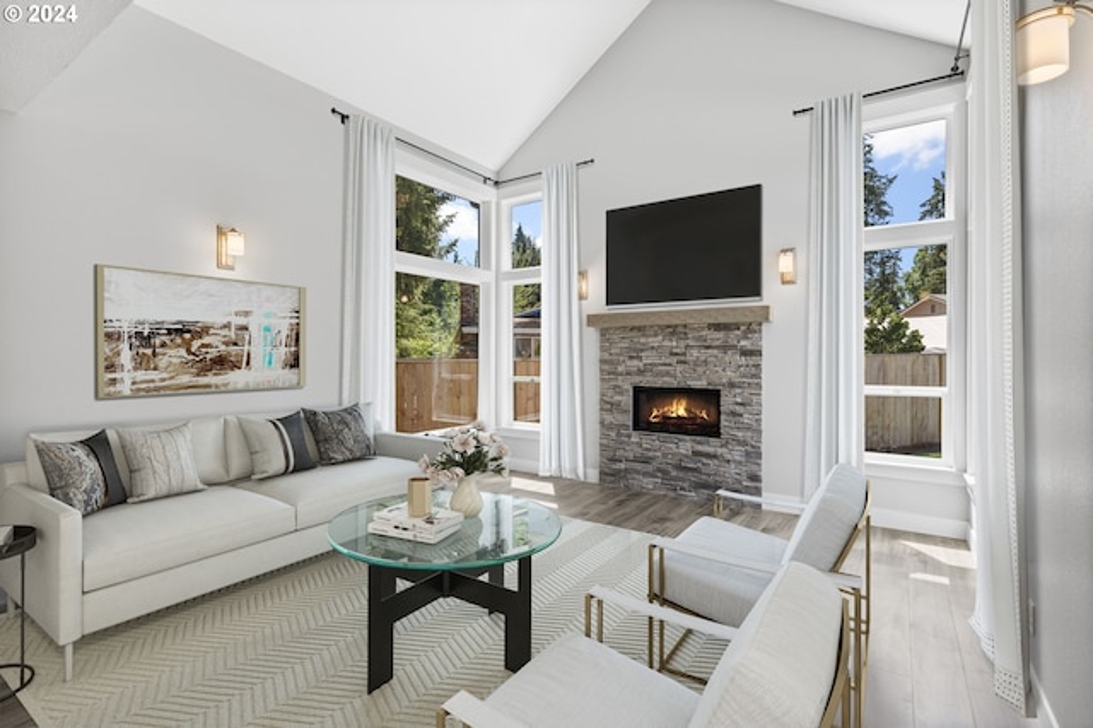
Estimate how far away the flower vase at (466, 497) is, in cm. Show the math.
Edge pixels: (467, 475), (467, 518)
Actual span ~ 21.3 cm
Apparent span = 518 - 475 = 43 px
Focal length ~ 540 px
Distance from the camera = focal length * actual span / apparent span = 540 * 21.3 / 43 = 267.5 cm
